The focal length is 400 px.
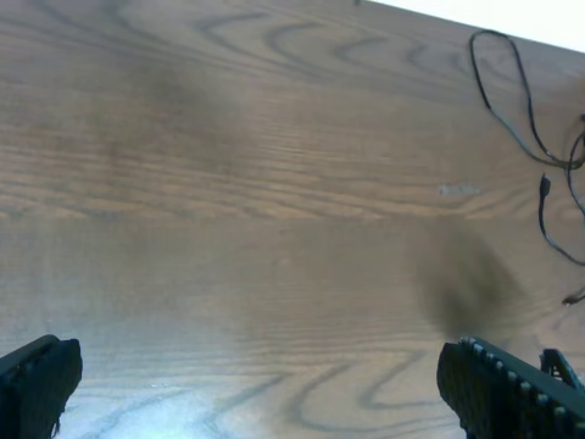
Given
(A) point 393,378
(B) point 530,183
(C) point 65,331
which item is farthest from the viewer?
(B) point 530,183

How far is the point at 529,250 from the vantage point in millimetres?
658

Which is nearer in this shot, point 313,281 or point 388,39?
point 313,281

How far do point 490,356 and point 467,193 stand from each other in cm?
58.9

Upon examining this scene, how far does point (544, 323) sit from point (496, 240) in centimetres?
14.9

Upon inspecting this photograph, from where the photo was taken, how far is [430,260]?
0.569m

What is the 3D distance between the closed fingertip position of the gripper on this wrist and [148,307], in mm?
341

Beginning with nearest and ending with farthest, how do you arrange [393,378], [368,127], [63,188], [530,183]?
[63,188], [393,378], [368,127], [530,183]

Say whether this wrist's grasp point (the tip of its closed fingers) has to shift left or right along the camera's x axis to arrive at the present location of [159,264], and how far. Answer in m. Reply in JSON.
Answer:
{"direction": "left", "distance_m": 0.134}

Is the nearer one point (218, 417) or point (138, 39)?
point (218, 417)

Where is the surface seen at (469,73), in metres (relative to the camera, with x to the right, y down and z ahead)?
(0.297, -0.246, 0.688)

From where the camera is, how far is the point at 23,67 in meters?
0.393

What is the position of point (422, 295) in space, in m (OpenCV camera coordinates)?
(0.174, 0.103, 0.550)

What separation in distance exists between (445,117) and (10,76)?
1.936 feet

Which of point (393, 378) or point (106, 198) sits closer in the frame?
point (106, 198)

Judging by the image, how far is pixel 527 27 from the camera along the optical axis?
75.0 centimetres

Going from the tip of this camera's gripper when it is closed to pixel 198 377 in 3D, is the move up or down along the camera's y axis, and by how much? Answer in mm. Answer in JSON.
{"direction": "down", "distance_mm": 131}

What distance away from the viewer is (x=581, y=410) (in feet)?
0.217

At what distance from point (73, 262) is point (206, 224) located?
0.142 m

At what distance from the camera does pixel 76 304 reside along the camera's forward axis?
0.371m

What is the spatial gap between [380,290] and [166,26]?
427mm

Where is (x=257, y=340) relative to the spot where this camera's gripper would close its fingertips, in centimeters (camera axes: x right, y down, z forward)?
(-3.1, 10.2, 34.6)

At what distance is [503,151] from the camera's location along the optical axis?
68.3cm

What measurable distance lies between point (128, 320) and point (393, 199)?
374mm

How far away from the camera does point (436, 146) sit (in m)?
0.619

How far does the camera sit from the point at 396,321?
525mm

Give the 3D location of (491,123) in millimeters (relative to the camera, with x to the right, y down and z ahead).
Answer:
(331, -160, 685)
